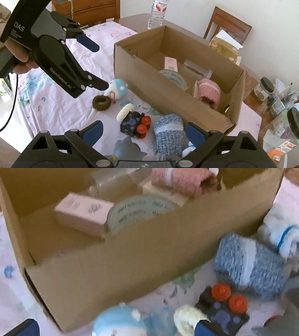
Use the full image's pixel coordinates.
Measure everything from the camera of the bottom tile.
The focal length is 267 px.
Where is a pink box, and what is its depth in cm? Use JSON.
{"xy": [83, 211], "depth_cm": 32.9}
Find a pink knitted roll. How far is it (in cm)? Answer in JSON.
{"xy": [179, 177], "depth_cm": 31.1}
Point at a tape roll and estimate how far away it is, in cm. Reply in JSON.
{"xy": [138, 211], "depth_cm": 32.4}
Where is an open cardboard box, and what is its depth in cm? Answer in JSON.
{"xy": [138, 248], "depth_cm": 20.8}
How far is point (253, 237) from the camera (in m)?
0.300
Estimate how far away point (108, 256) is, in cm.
19.9
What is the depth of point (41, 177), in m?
0.352
